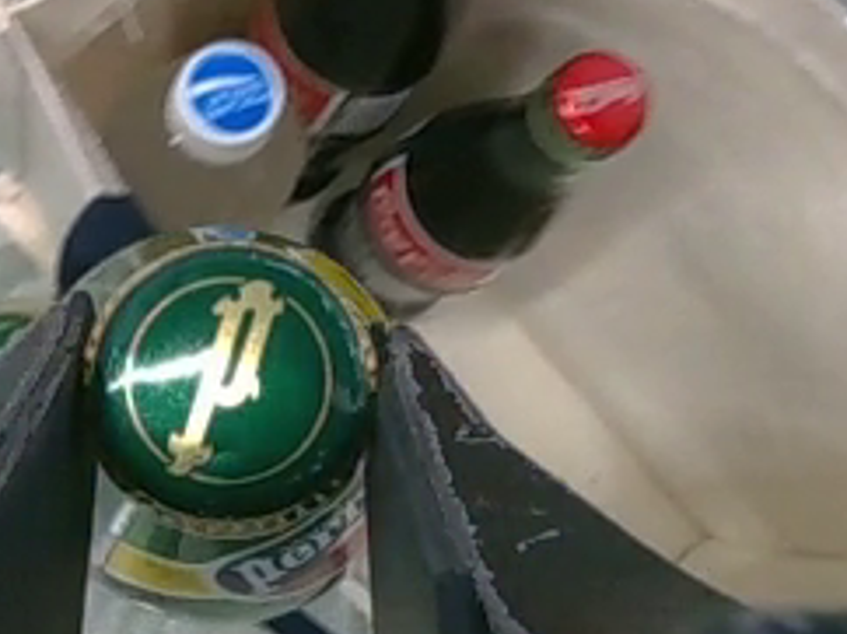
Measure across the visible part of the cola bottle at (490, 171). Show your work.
True size ~ 4.9 cm
Opposite edges: (439, 114), (540, 226)
Size in the image = sqrt((540 - 439)**2 + (226 - 114)**2) = 151 px
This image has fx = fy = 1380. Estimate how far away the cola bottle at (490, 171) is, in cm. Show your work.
Depth = focal length * true size / size in the image = 1380 * 4.9 / 151 = 44.8 cm
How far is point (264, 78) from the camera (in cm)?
38.6
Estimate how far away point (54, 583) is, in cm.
7.8
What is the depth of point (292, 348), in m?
0.13
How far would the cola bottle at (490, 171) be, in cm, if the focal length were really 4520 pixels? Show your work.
Depth = focal length * true size / size in the image = 4520 * 4.9 / 151 = 146.7 cm
